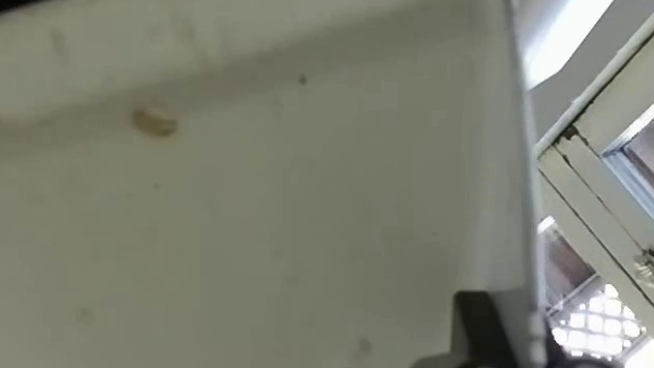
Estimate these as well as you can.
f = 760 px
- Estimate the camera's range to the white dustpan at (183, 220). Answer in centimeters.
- 20.4 centimeters
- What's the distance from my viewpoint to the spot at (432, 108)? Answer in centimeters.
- 19.3 centimeters
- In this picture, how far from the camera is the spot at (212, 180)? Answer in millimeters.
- 202 millimeters
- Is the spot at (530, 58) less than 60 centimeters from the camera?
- yes
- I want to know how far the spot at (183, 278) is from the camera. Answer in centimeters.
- 20.5 centimeters
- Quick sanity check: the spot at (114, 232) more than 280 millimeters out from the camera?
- no
